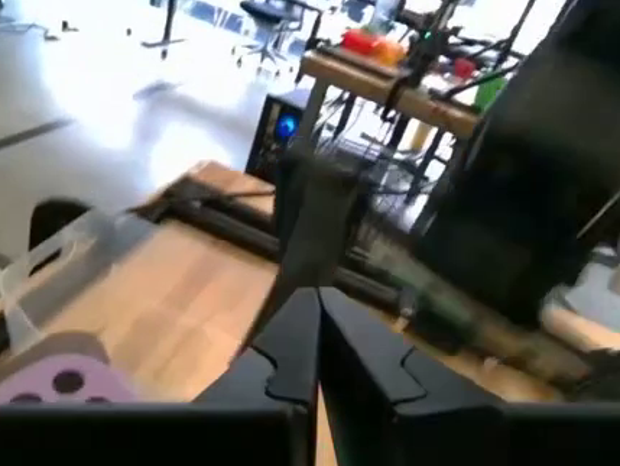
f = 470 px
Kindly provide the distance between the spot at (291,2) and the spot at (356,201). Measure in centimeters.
approximately 402.8 centimeters
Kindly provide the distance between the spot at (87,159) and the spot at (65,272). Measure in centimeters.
approximately 204.4 centimeters
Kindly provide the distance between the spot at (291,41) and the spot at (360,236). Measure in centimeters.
approximately 411.1 centimeters
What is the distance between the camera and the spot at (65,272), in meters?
approximately 0.403 meters
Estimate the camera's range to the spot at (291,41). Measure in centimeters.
approximately 396.7 centimeters
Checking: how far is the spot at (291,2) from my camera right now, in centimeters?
approximately 376.2 centimeters
